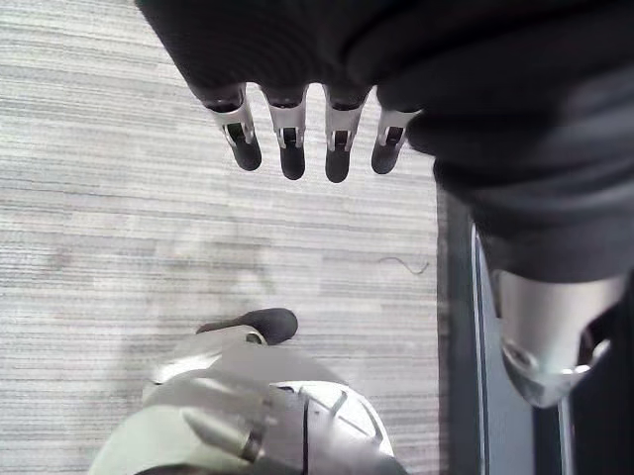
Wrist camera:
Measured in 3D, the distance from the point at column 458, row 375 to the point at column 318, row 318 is 11.4 inches.
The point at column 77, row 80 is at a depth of 20.5 inches.
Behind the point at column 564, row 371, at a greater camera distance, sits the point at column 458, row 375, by 19.3 inches.
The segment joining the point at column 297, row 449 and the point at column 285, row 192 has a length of 18.4 inches.
